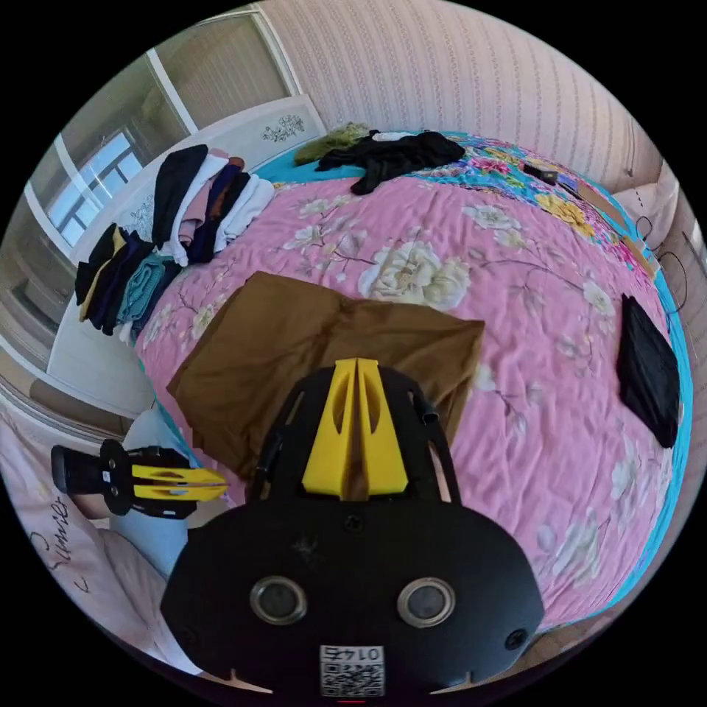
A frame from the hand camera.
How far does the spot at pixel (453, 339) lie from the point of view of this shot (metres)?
0.227 metres
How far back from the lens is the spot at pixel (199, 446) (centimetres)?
25.6 centimetres
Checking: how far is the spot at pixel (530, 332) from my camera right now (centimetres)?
21.2 centimetres
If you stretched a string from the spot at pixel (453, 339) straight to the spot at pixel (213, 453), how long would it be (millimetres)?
360 millimetres
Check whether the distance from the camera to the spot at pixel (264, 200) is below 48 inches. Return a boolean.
True
